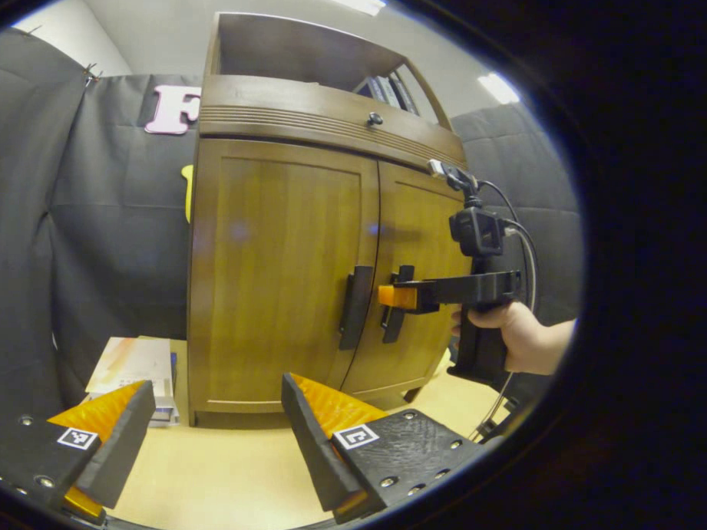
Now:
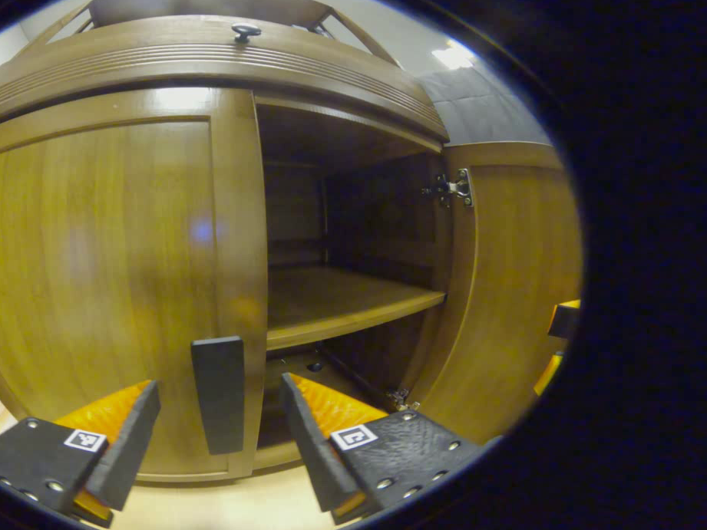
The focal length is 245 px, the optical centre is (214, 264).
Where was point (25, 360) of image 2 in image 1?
[250, 280]
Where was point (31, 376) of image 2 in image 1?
[248, 291]
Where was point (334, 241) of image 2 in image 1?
hidden
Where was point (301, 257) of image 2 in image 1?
hidden
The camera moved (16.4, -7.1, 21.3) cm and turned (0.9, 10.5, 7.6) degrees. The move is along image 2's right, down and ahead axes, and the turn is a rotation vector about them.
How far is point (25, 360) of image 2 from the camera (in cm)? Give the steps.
In image 1: (250, 280)
Lens distortion: too large to triangulate
Depth ≈ 15.9 cm
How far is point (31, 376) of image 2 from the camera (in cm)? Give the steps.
In image 1: (248, 291)
Lens distortion: too large to triangulate
Depth ≈ 16.2 cm
